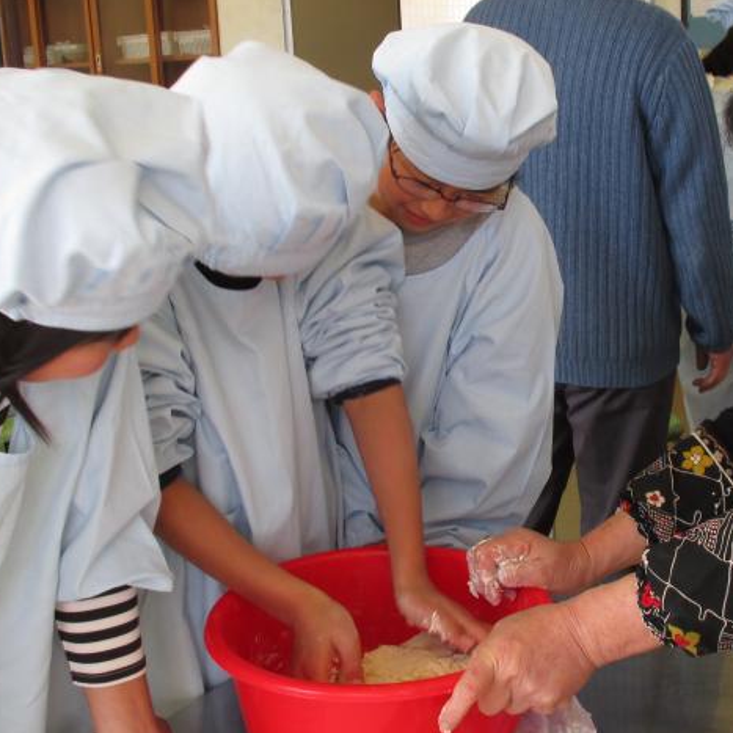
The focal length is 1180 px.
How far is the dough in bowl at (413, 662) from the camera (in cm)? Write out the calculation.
Opposite edges: (362, 670), (464, 654)
Actual size ≈ 9.5 cm
Apparent size = √((464 − 362)² + (670 − 654)²) = 103 px
Distance = focal length × actual size ÷ apparent size = 1180 × 9.5 ÷ 103 = 108.8 cm
